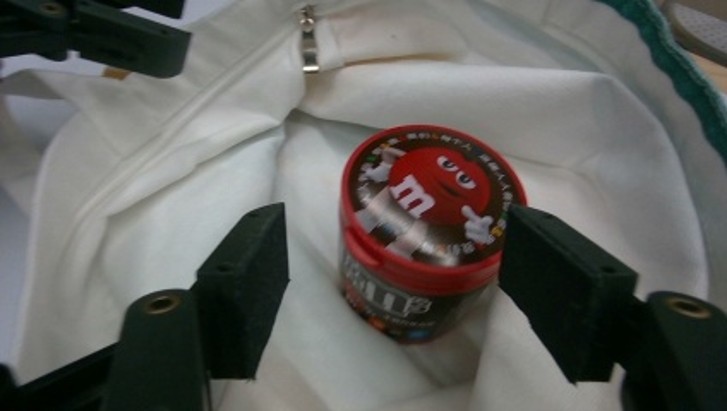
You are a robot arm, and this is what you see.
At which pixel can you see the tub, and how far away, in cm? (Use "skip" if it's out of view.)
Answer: (419, 232), 11.4 centimeters
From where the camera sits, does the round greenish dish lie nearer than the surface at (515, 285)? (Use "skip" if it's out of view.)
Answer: skip
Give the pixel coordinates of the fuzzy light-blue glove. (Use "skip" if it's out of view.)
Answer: skip
